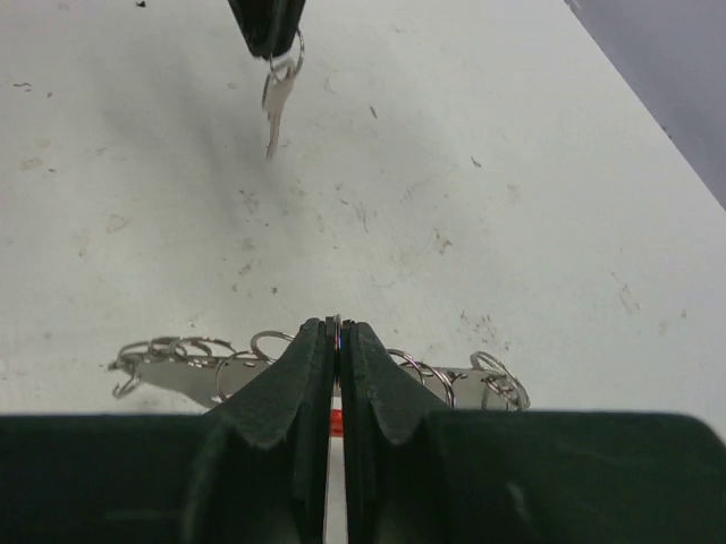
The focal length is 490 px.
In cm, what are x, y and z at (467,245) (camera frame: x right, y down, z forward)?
(7.5, -1.9, 35.5)

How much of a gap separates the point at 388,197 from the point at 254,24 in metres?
0.166

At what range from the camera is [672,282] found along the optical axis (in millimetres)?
417

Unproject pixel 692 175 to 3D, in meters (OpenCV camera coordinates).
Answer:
(0.342, -0.101, 0.518)

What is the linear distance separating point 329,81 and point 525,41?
0.269 m

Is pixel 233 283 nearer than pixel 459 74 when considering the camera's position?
Yes

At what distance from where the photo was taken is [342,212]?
0.329 m

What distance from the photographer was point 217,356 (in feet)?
0.818

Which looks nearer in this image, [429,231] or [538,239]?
[429,231]

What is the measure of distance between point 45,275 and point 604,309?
0.364 m

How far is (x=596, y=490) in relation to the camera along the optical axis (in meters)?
0.031

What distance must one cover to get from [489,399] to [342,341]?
19.6 cm

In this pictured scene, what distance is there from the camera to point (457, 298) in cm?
32.7

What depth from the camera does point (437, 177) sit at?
0.379 meters

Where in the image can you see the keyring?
(276, 95)

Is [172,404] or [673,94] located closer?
[172,404]

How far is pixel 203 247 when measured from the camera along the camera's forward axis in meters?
0.280

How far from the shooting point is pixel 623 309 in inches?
14.89
